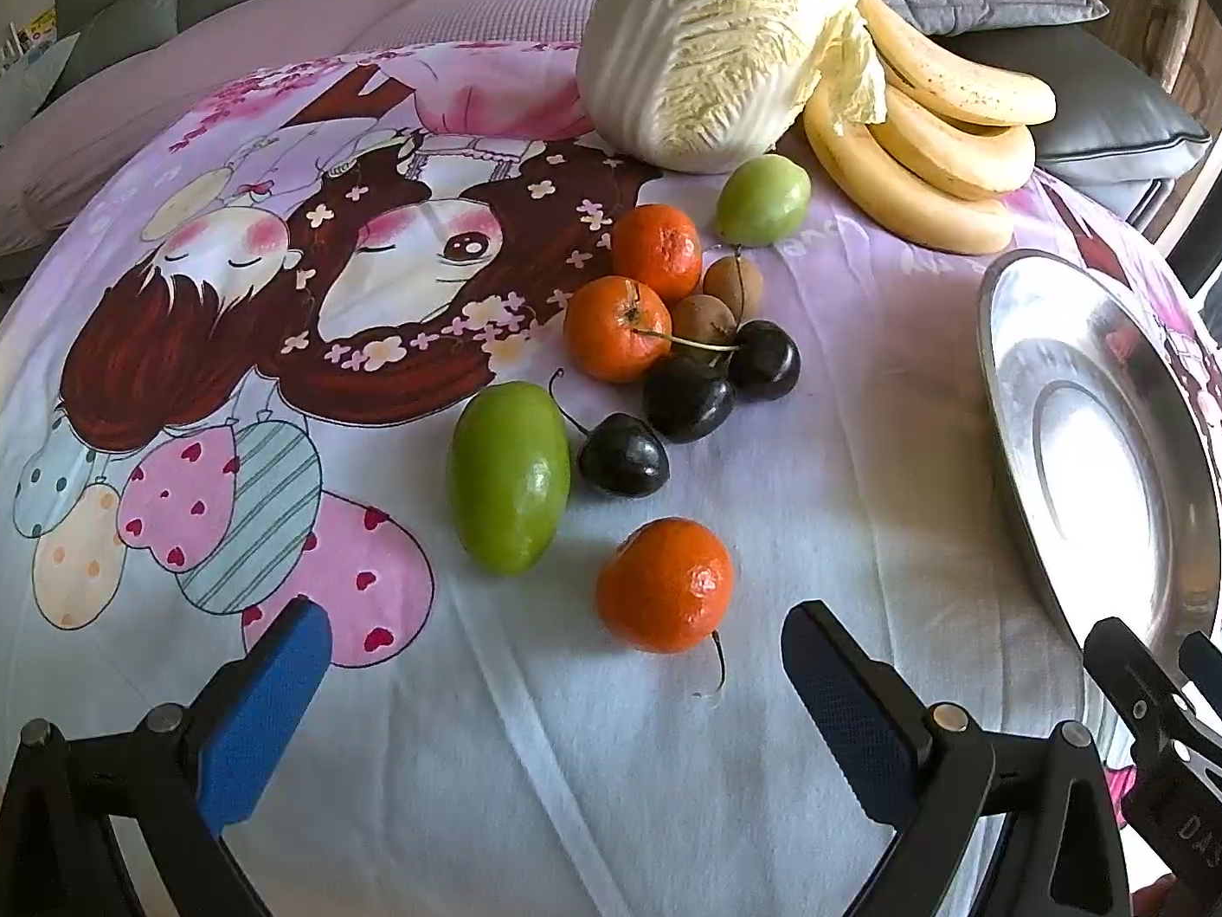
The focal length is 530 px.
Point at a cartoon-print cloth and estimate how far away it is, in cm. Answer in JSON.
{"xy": [471, 767], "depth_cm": 12.8}
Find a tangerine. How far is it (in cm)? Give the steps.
Location: (665, 585)
Edges: (625, 642), (712, 530)
Apparent size = √((712 - 625)² + (642 - 530)²) = 142 px
Actual size ≈ 3.7 cm
Depth = focal length × actual size / apparent size = 530 × 3.7 / 142 = 13.8 cm
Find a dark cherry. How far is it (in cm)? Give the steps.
Location: (624, 455)
Edges: (606, 494), (617, 412)
Apparent size = √((617 - 606)² + (494 - 412)²) = 83 px
Actual size ≈ 2.5 cm
Depth = focal length × actual size / apparent size = 530 × 2.5 / 83 = 16.0 cm
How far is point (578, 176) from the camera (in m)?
0.236
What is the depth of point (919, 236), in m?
0.215
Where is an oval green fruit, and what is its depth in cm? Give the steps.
Location: (510, 477)
Edges: (510, 382), (510, 576)
Apparent size = 576 - 382 = 194 px
Actual size ≈ 5.5 cm
Depth = focal length × actual size / apparent size = 530 × 5.5 / 194 = 15.0 cm
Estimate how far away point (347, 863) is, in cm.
11.2
